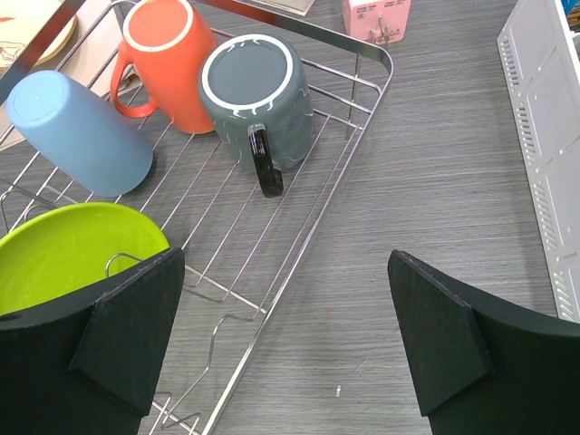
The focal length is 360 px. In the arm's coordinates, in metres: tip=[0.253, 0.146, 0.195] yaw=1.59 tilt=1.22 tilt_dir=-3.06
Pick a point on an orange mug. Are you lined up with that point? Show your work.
Orange mug: at (168, 43)
Where the gripper would land if it went straight down: (323, 303)
Offset right in the image ≈ -0.102 m
Offset up in the image ≈ 0.181 m
Image right, in the arm's axes = (cos(yaw), sin(yaw)) = (cos(1.59), sin(1.59)) = (-0.019, 1.000)
Image up, in the arm's axes = (-sin(yaw), cos(yaw)) = (-1.000, -0.019)
Move = offset right × image right + offset up × image up = -0.102 × (-0.019, 1.000) + 0.181 × (-1.000, -0.019) = (-0.179, -0.105) m
Goal = tip + move = (0.253, 0.146) + (-0.179, -0.105) = (0.074, 0.041) m
Distance to move = √((-0.179)² + (-0.105)²) = 0.208 m
Lined up (within 0.02 m)? 0.208 ≥ 0.02, so no
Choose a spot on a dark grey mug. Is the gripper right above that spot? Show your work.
Dark grey mug: at (255, 94)
Where the gripper would land if it went straight down: (323, 303)
Offset right in the image ≈ -0.035 m
Offset up in the image ≈ 0.138 m
Image right, in the arm's axes = (cos(yaw), sin(yaw)) = (cos(1.59), sin(1.59)) = (-0.019, 1.000)
Image up, in the arm's axes = (-sin(yaw), cos(yaw)) = (-1.000, -0.019)
Move = offset right × image right + offset up × image up = -0.035 × (-0.019, 1.000) + 0.138 × (-1.000, -0.019) = (-0.137, -0.038) m
Goal = tip + move = (0.253, 0.146) + (-0.137, -0.038) = (0.116, 0.108) m
Distance to move = √((-0.137)² + (-0.038)²) = 0.142 m
Lined up (within 0.02 m)? 0.142 ≥ 0.02, so no
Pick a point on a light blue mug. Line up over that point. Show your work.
Light blue mug: at (75, 129)
Where the gripper would land if it went straight down: (323, 303)
Offset right in the image ≈ -0.175 m
Offset up in the image ≈ 0.119 m
Image right, in the arm's axes = (cos(yaw), sin(yaw)) = (cos(1.59), sin(1.59)) = (-0.019, 1.000)
Image up, in the arm's axes = (-sin(yaw), cos(yaw)) = (-1.000, -0.019)
Move = offset right × image right + offset up × image up = -0.175 × (-0.019, 1.000) + 0.119 × (-1.000, -0.019) = (-0.116, -0.177) m
Goal = tip + move = (0.253, 0.146) + (-0.116, -0.177) = (0.137, -0.031) m
Distance to move = √((-0.116)² + (-0.177)²) = 0.212 m
Lined up already (within 0.02 m)? 0.212 ≥ 0.02, so no
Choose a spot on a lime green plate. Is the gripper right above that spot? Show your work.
Lime green plate: at (59, 253)
Where the gripper would land if it went straight down: (323, 303)
Offset right in the image ≈ -0.171 m
Offset up in the image ≈ 0.023 m
Image right, in the arm's axes = (cos(yaw), sin(yaw)) = (cos(1.59), sin(1.59)) = (-0.019, 1.000)
Image up, in the arm's axes = (-sin(yaw), cos(yaw)) = (-1.000, -0.019)
Move = offset right × image right + offset up × image up = -0.171 × (-0.019, 1.000) + 0.023 × (-1.000, -0.019) = (-0.020, -0.171) m
Goal = tip + move = (0.253, 0.146) + (-0.020, -0.171) = (0.233, -0.025) m
Distance to move = √((-0.020)² + (-0.171)²) = 0.172 m
Lined up (within 0.02 m)? 0.172 ≥ 0.02, so no
